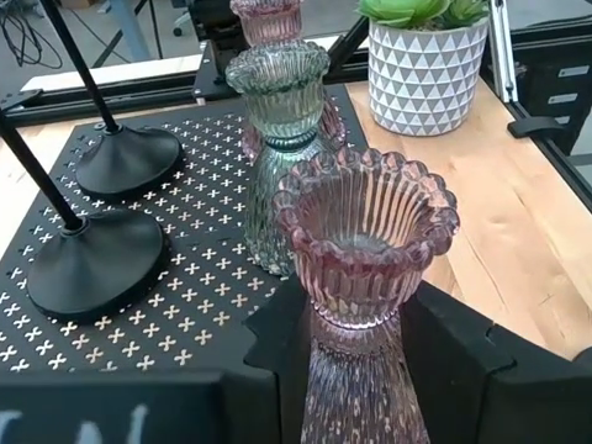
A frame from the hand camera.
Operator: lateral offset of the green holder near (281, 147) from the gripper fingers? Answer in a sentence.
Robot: The arm's lateral step to align the jaws with the green holder near (281, 147) is 2.7 centimeters to the left.
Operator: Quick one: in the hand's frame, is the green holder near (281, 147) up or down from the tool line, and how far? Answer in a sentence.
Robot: In gripper coordinates, the vertical correction needed to align with the green holder near (281, 147) is 3.0 centimeters up.
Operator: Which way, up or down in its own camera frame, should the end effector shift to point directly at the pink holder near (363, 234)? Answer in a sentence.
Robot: In the wrist camera frame, the gripper points at the pink holder near (363, 234) by going up.
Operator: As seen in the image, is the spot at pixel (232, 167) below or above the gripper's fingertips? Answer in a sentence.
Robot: In the image, the spot at pixel (232, 167) is above the gripper's fingertips.
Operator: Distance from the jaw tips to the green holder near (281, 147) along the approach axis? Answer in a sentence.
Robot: The forward offset of the green holder near (281, 147) from the gripper's fingertips along the tool axis is 6.9 centimeters.
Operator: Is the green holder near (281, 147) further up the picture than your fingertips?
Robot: Yes.
